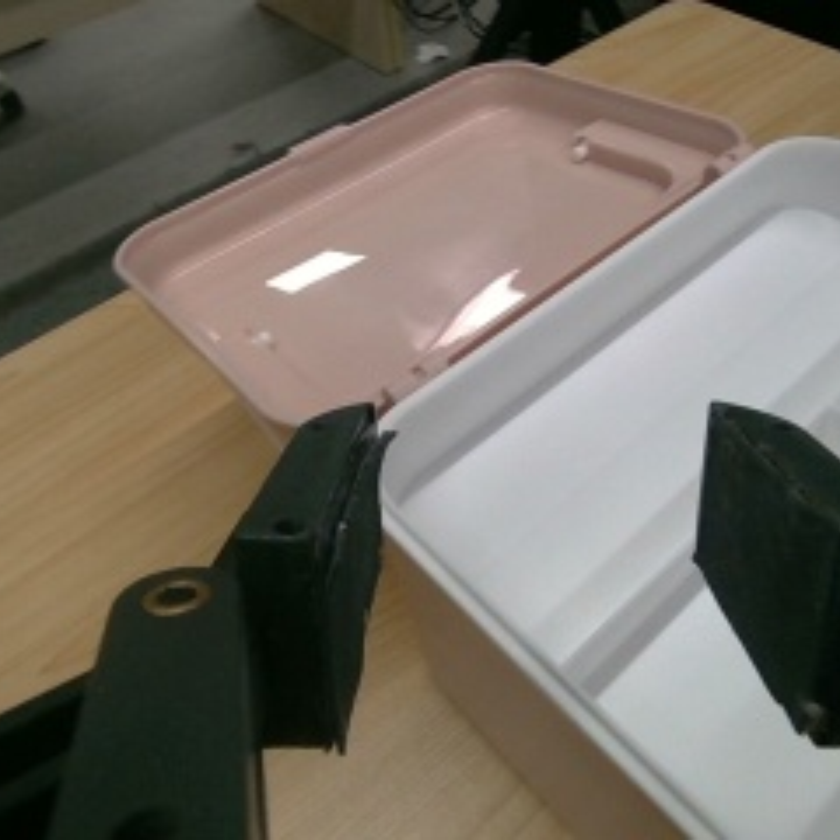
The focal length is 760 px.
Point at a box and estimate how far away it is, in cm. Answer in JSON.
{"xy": [334, 274], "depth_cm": 30.2}
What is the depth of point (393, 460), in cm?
20.5
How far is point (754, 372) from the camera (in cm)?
23.5
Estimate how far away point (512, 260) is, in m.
0.297
